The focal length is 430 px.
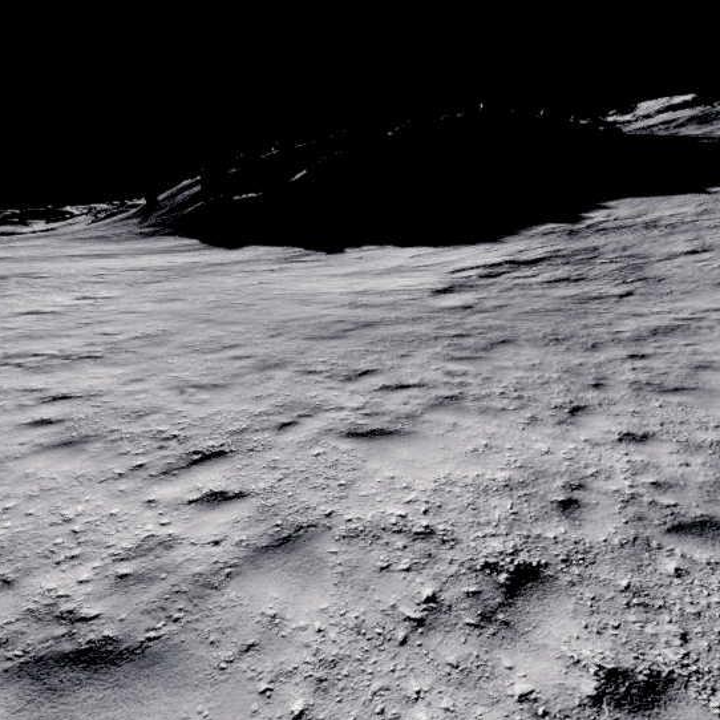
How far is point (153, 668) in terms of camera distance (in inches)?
121

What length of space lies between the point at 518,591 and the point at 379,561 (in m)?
1.26

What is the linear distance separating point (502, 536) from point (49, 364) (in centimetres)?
1072

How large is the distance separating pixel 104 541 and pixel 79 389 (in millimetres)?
5221

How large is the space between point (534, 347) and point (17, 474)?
399 inches

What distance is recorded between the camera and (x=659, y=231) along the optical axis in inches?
974

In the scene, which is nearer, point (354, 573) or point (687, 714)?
point (687, 714)

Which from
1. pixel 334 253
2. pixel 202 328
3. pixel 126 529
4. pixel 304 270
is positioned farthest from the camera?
pixel 334 253

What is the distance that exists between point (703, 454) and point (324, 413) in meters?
5.55

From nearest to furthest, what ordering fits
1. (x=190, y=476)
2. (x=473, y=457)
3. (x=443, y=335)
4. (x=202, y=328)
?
(x=190, y=476)
(x=473, y=457)
(x=443, y=335)
(x=202, y=328)

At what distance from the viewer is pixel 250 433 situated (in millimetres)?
6540

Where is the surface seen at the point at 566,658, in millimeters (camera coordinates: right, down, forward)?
(1543, 2226, 3124)

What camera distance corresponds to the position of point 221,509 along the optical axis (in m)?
4.75

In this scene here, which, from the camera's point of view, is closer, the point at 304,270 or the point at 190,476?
the point at 190,476

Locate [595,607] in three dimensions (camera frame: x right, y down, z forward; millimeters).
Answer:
(1989, 2088, 3525)

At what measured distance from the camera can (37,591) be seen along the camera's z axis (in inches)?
146

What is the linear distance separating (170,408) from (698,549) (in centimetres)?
757

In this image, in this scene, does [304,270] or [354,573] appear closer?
[354,573]

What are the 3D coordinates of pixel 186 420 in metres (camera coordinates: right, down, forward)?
(-2.84, 0.99, 7.04)

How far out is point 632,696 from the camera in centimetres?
287

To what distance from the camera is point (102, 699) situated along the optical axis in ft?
9.47

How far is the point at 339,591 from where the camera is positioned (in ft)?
12.1

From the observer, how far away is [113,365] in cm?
997
